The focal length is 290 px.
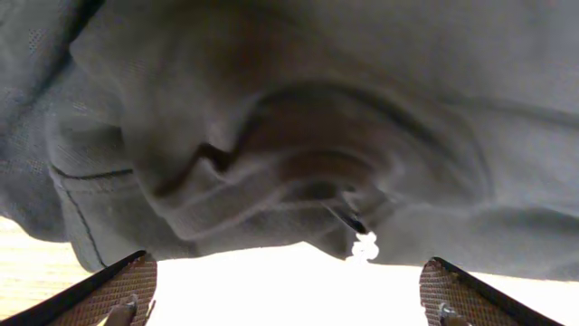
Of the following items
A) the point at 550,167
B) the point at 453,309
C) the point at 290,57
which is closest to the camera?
the point at 453,309

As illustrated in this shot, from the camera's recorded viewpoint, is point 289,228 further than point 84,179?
Yes

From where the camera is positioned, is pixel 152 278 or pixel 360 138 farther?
pixel 360 138

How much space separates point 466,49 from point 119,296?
0.144m

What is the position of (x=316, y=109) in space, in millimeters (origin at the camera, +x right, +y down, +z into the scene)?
(10, -21, 115)

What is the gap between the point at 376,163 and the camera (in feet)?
0.409

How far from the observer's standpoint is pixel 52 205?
11.9 cm

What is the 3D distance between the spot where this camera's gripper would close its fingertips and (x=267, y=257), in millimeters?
67

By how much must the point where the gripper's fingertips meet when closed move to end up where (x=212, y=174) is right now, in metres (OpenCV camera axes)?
(-0.030, -0.030, 0.020)

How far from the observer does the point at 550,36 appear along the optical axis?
0.371ft

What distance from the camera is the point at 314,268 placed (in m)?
0.164

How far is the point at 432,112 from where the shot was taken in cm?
12.2

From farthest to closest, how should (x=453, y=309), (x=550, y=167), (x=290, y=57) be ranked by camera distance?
(x=550, y=167) → (x=290, y=57) → (x=453, y=309)

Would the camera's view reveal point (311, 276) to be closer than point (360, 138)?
No

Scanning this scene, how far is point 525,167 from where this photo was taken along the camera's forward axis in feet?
0.443

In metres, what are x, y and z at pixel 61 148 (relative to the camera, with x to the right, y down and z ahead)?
(-0.084, -0.006, 0.106)

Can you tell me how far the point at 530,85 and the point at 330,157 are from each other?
8.9 cm

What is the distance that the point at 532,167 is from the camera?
135 millimetres

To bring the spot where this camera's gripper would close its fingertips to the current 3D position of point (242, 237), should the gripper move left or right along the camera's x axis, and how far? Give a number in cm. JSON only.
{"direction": "left", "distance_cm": 2.1}

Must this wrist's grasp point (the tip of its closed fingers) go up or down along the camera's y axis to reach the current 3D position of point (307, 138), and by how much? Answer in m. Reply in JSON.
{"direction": "up", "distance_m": 0.044}

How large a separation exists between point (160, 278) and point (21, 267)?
0.251 ft

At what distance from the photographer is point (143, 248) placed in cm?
13.0

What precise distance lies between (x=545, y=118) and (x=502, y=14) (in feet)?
0.167

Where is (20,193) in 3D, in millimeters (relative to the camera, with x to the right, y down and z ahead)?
(-105, 11, 113)

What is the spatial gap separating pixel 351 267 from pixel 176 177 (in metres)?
0.107

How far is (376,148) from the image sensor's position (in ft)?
0.403

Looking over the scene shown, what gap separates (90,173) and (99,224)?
0.079 feet
